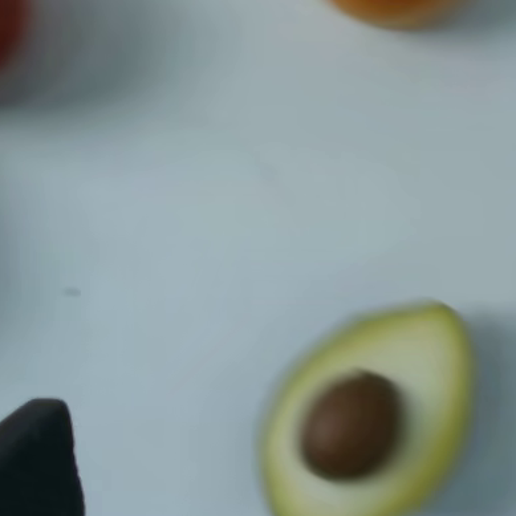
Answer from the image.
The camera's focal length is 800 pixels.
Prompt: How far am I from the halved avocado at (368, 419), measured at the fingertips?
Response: 14.3 cm.

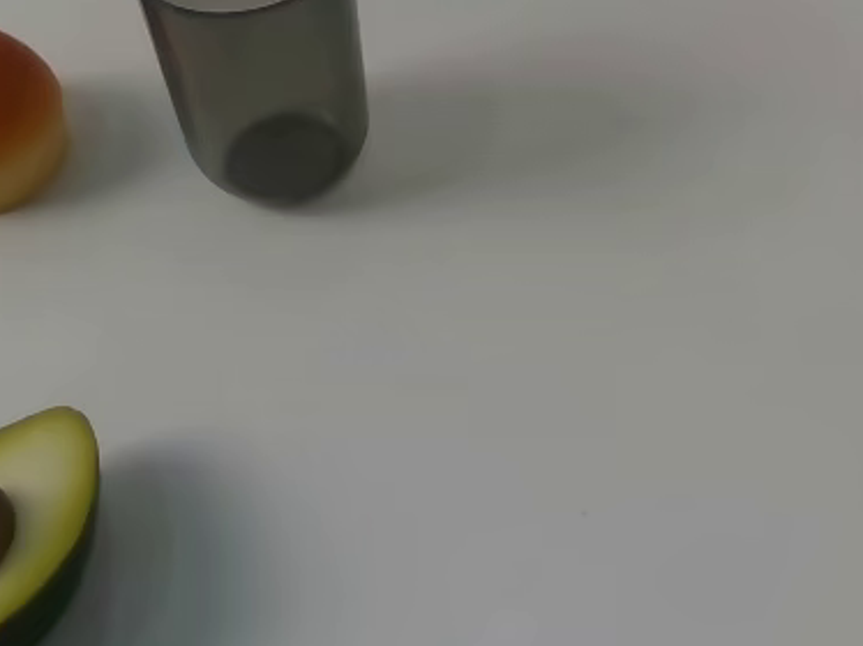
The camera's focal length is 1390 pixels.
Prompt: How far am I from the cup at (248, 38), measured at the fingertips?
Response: 30.3 cm.

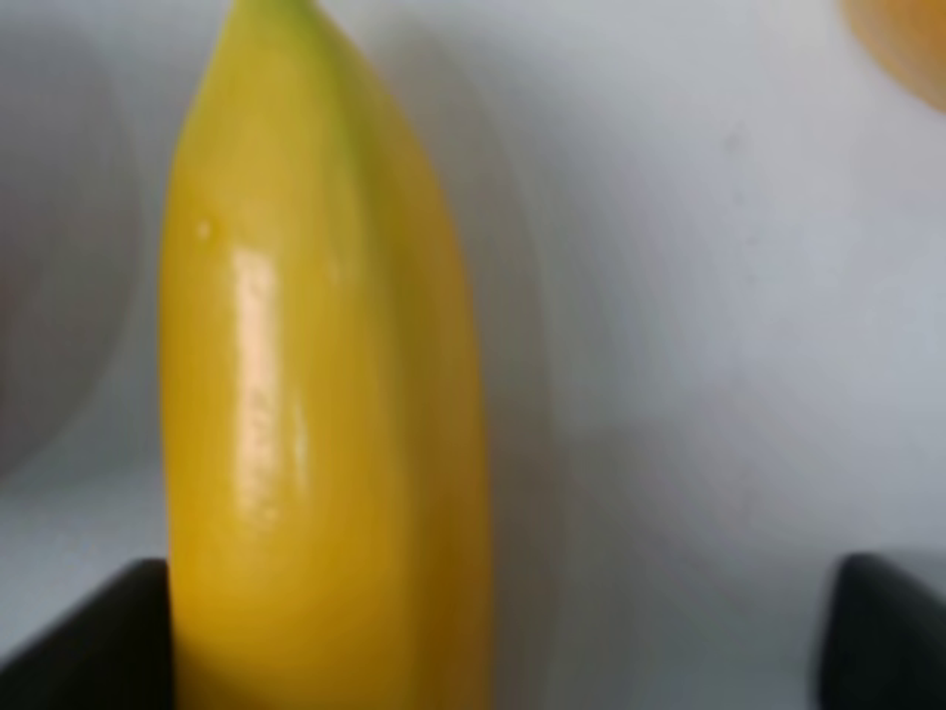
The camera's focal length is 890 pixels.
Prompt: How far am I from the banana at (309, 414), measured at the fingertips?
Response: 4.9 cm.

